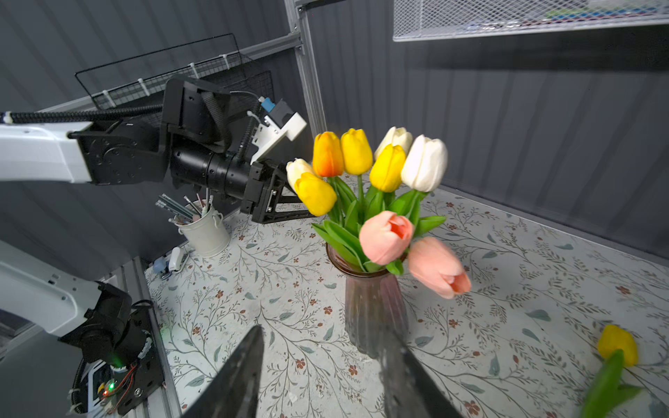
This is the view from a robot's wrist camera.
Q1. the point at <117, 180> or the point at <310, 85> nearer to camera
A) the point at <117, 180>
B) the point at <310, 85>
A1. A

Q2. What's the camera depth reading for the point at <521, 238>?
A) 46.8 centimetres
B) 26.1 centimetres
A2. A

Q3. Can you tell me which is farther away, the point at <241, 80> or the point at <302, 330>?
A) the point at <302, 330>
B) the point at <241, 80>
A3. B

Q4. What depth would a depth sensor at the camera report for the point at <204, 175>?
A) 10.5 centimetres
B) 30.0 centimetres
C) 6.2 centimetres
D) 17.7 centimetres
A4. B

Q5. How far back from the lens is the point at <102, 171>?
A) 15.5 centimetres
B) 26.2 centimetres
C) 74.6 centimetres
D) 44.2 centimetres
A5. B

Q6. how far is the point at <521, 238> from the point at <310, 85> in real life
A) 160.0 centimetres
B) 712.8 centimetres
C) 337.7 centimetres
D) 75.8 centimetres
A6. D

